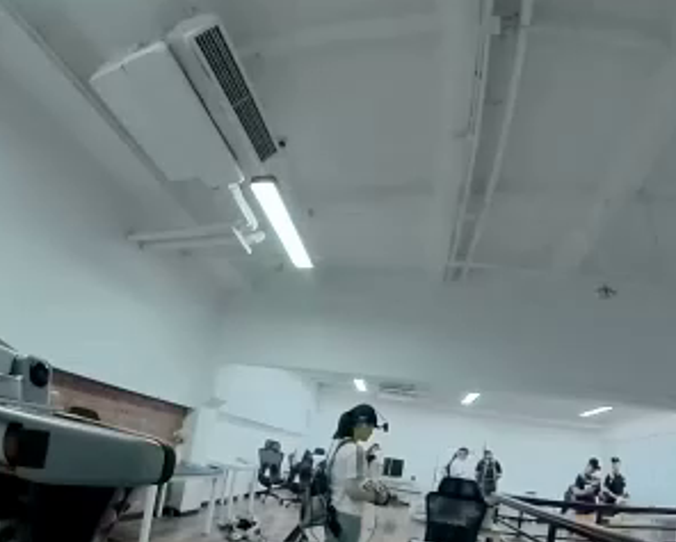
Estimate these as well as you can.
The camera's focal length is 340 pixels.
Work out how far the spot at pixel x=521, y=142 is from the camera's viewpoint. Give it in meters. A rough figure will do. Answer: Roughly 2.52 meters.
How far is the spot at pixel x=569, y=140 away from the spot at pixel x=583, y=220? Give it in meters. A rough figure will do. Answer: About 0.96 meters apart.
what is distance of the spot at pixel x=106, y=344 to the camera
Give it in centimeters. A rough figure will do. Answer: Around 265 centimeters.
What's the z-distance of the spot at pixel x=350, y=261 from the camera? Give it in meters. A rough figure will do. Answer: I'd estimate 4.25 meters.
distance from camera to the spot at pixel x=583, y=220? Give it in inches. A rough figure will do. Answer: Approximately 118 inches.
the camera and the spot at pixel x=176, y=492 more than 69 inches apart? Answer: Yes.
